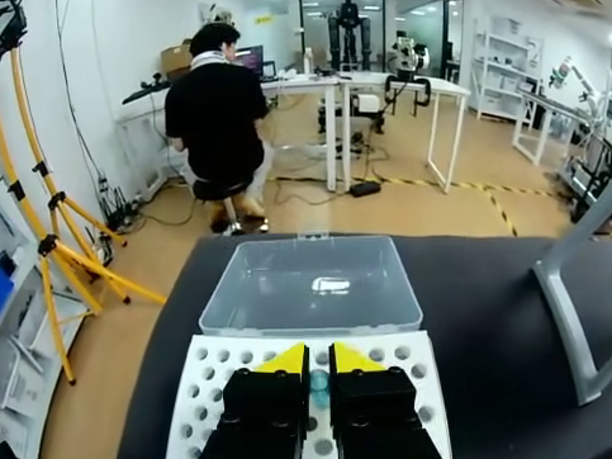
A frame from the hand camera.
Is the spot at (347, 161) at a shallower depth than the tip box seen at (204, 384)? no
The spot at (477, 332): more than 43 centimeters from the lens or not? no
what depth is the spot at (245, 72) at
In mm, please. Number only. 1011
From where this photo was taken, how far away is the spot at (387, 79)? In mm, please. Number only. 1240
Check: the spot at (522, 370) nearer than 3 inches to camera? no
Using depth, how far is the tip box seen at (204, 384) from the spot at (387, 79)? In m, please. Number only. 1.515
